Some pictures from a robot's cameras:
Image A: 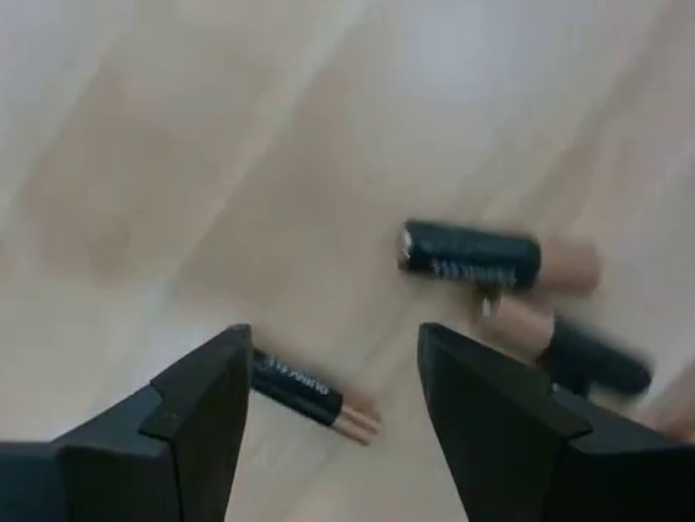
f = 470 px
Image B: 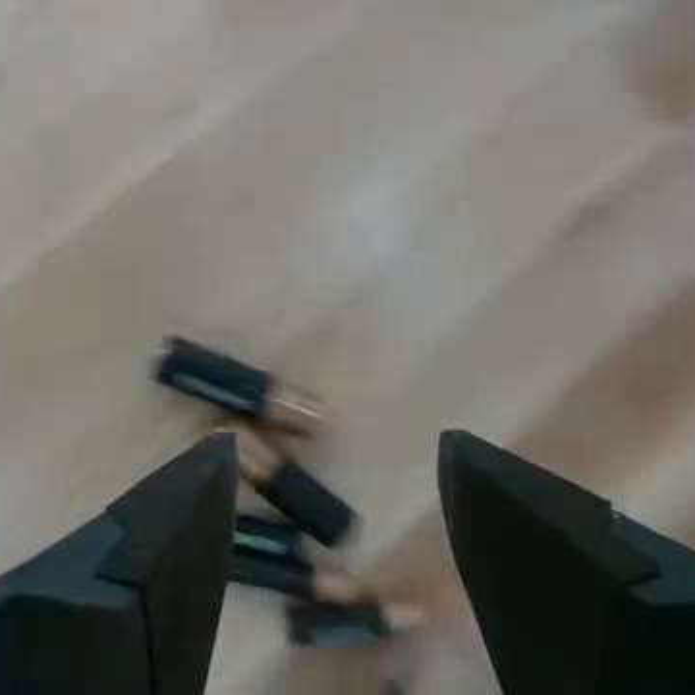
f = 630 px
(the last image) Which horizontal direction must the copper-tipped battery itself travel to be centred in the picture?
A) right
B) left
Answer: A
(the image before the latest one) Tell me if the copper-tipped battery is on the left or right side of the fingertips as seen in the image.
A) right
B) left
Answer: A
